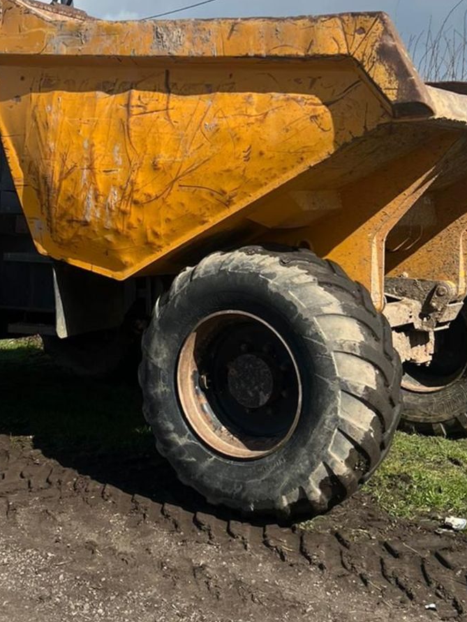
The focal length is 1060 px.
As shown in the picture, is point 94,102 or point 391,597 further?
point 94,102

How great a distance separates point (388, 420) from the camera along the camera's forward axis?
14.5ft

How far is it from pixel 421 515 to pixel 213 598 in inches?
46.7

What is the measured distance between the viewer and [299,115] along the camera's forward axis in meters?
4.33

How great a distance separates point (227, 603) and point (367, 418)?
924mm

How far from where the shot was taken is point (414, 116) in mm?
4095

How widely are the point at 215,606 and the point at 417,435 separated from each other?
2.53 metres

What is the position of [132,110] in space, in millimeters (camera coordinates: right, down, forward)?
(-452, -904, 4716)

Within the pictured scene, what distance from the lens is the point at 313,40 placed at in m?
4.22

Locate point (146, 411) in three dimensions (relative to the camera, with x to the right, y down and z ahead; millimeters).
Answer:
(-397, 455, 4904)

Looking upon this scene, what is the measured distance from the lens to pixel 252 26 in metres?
4.34

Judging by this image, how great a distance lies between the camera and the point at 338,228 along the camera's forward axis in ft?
16.6

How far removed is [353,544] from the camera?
4.44m

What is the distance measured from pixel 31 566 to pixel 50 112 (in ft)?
6.83

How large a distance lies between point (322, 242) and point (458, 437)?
5.53ft

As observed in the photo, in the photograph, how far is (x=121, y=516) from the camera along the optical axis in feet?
15.7

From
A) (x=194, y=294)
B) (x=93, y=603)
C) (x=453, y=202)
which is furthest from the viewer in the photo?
(x=453, y=202)

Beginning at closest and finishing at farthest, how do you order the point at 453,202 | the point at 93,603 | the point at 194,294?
the point at 93,603 → the point at 194,294 → the point at 453,202

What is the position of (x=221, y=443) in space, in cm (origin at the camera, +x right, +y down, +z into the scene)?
(-6, 58, 477)

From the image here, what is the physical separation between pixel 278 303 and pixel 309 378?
0.34 meters

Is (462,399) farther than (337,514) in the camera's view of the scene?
Yes

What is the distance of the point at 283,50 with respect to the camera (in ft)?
14.1

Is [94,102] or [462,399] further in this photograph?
[462,399]
